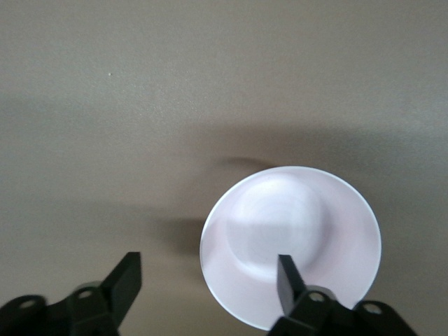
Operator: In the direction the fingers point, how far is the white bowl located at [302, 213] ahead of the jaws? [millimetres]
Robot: approx. 55 millimetres
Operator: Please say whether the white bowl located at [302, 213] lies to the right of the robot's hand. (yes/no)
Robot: yes
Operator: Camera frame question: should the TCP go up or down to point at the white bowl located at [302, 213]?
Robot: up
